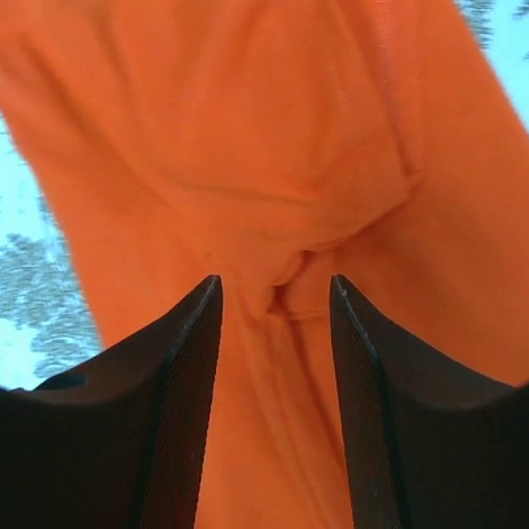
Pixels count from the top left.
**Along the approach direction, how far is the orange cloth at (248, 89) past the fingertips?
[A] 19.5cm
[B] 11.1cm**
B

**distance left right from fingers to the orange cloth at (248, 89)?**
left 1.3cm

